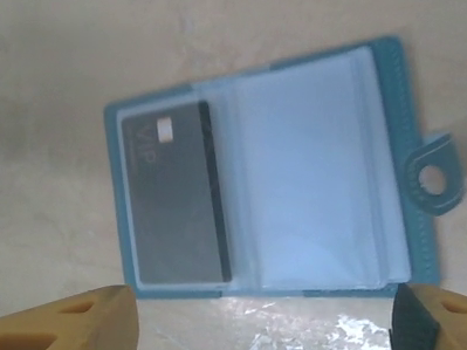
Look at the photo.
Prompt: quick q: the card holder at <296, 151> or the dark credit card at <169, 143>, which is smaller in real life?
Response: the dark credit card

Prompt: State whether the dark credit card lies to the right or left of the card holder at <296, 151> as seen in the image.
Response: left

